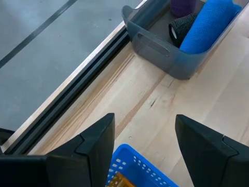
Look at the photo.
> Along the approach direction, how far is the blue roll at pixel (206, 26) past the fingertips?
15.9 centimetres.
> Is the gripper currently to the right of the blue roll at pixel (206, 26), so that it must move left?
No.
